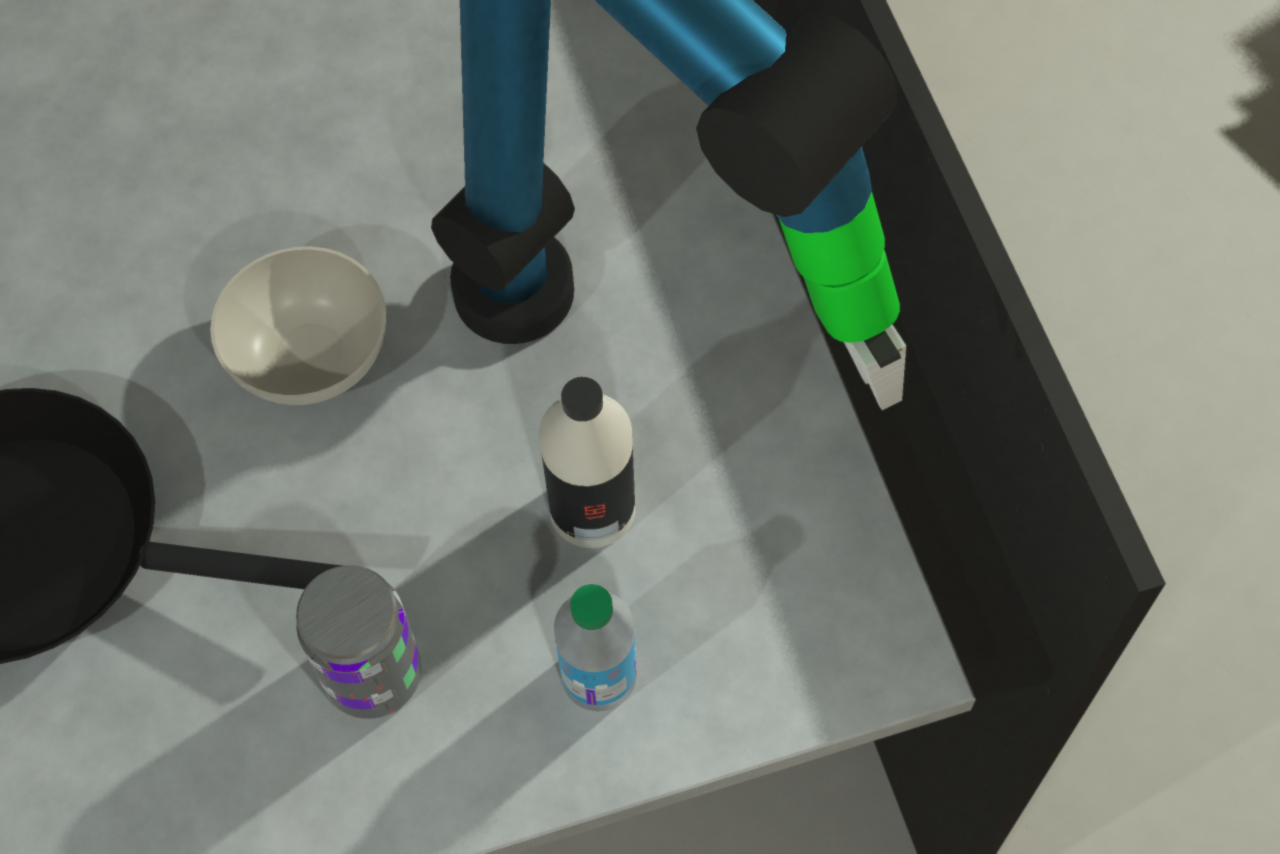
Q1. Roughly how far is the bowl at (299,325) from the jar at (358,641) in the actual scene?
A1. 0.37 m.

Q2. Tell me the distance between the spot at pixel (1043,49) and the bottle at (588,465).
A2. 1.69 m.

Q3. Okay, how far behind the jar at (358,641) does the bowl at (299,325) sit?
A3. 0.27 m.

Q4. How far is it from the spot at pixel (465,705) over to the spot at pixel (292,395)?
A4. 0.29 m.

Q5. Which is farther out, the spot at pixel (315,597) or the spot at pixel (770,157)?
A5. The spot at pixel (315,597).

Q6. What is the depth value of the bottle at (588,465)?
A6. 1.37 m.

